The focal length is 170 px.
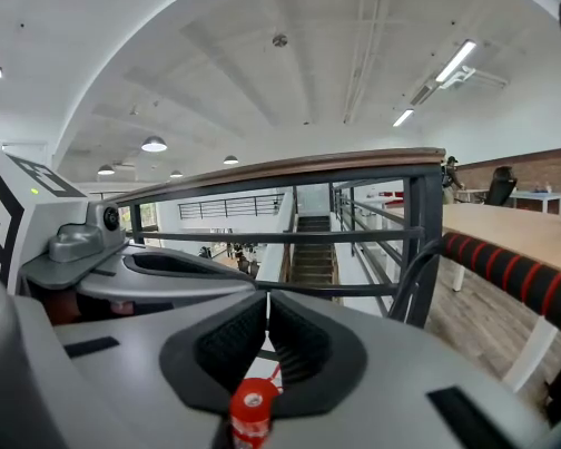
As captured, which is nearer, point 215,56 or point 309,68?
point 215,56

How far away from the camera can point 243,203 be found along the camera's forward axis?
7.238m

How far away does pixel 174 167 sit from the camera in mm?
6315

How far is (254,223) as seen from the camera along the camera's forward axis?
6.952 meters

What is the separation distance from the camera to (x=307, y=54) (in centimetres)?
228.9

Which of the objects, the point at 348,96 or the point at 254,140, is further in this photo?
the point at 254,140

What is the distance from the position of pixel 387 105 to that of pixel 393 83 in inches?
47.05

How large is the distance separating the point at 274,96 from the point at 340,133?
2847mm

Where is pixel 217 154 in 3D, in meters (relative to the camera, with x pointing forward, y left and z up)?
(6.312, 2.616, 2.922)

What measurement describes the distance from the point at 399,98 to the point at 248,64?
13.557 ft

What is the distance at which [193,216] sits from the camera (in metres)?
7.481

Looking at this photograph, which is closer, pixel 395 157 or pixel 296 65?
pixel 395 157

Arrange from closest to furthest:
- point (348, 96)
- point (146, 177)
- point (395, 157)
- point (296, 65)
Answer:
point (395, 157), point (296, 65), point (348, 96), point (146, 177)

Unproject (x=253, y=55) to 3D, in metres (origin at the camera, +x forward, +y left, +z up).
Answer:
(2.200, 0.447, 3.137)

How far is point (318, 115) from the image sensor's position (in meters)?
4.890

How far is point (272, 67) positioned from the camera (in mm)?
2613

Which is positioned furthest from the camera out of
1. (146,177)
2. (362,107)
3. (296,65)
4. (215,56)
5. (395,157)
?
(146,177)

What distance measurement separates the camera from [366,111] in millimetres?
4427

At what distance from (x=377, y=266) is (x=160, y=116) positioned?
5276 mm

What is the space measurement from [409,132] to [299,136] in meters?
3.970

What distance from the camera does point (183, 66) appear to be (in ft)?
6.556

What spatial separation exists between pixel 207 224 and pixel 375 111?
803.5 cm

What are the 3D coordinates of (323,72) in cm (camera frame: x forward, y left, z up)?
(286.6, -103.9, 335.0)
